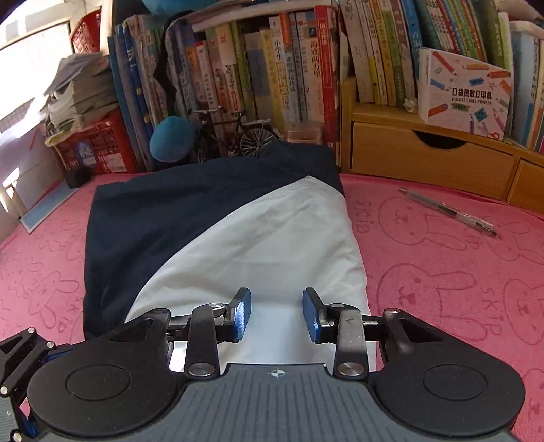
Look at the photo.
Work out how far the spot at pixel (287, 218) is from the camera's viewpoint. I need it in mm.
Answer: 173 millimetres
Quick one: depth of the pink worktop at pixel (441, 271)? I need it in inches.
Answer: 7.9 inches
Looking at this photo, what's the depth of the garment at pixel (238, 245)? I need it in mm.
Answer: 157 millimetres
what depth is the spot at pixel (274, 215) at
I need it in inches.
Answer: 6.7 inches
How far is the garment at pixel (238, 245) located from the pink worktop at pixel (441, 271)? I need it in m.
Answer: 0.184 metres
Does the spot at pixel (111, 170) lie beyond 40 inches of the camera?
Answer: no
